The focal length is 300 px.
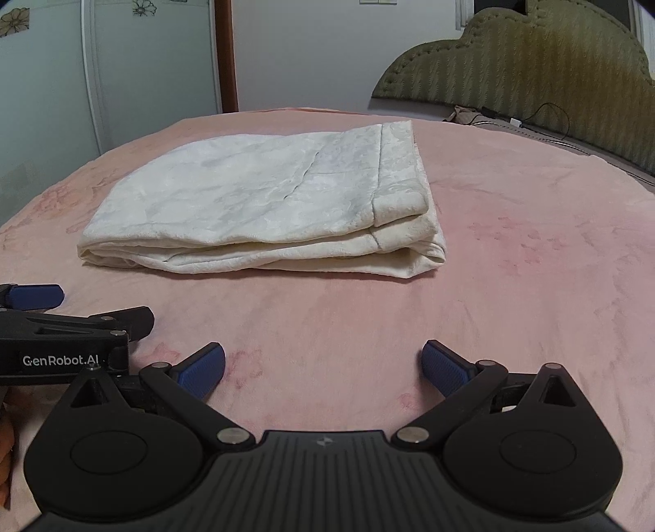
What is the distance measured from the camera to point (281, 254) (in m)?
0.18

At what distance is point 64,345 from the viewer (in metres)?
0.08

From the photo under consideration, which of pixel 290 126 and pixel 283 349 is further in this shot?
pixel 290 126

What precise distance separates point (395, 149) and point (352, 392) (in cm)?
21.7

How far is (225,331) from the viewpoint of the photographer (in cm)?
16.3

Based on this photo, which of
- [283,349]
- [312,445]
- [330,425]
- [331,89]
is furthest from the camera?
[331,89]

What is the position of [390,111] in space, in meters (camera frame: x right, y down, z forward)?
(0.315, -0.781, 1.285)

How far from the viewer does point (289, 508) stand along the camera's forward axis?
0.04 m

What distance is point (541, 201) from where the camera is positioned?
29.3cm

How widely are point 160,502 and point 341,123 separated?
0.60 metres

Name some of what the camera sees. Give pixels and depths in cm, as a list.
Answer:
- pale wardrobe door (122, 73): 75.2 cm

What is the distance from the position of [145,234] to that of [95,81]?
1000 mm

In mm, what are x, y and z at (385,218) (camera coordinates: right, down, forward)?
(36, -34, 176)

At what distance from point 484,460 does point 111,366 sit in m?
0.13

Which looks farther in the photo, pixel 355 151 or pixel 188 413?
pixel 355 151

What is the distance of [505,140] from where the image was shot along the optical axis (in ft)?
1.69

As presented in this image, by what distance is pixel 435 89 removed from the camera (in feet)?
3.69

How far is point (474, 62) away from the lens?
3.233 ft
